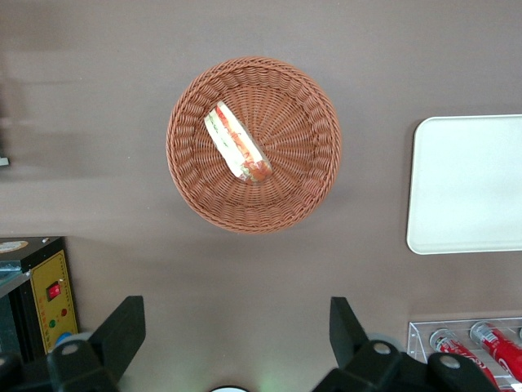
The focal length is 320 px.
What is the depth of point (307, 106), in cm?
54.4
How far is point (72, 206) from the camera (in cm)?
60.3
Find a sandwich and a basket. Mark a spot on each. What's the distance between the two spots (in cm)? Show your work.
Sandwich: at (236, 144), depth ≈ 48.1 cm
Basket: at (302, 113), depth ≈ 56.0 cm
Offset in the image plane ≈ 12.9 cm
Depth offset = 56.0 - 48.1 = 7.9 cm
Straight-line distance = √(offset in the image plane² + depth offset²) = √(12.9² + 7.9²) = 15.1 cm
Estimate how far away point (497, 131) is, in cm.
58.3
